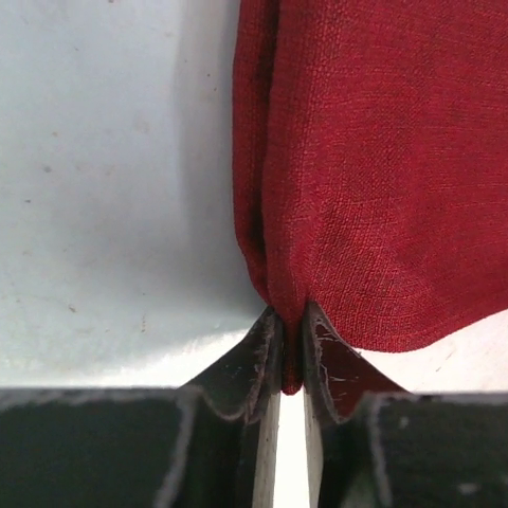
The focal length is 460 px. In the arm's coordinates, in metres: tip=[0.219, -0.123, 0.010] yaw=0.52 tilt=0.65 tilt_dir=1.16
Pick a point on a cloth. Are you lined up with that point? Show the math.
Cloth: at (455, 127)
Going straight down, the gripper lands at: (288, 305)
Gap right in the picture ~ 0.066 m
Gap up in the picture ~ 0.050 m
Picture right, in the arm's axes = (cos(yaw), sin(yaw)) = (cos(0.52), sin(0.52)) = (0.868, 0.497)
Picture up, in the arm's axes = (-sin(yaw), cos(yaw)) = (-0.497, 0.868)
Move = gap right * picture right + gap up * picture up = 0.066 * (0.868, 0.497) + 0.050 * (-0.497, 0.868) = (0.032, 0.076) m
Target = tip + move = (0.219, -0.123) + (0.032, 0.076) = (0.251, -0.047) m
Distance to move = sqrt(0.032**2 + 0.076**2) = 0.082 m
Lined up (within 0.02 m)? 0.082 >= 0.02, so no
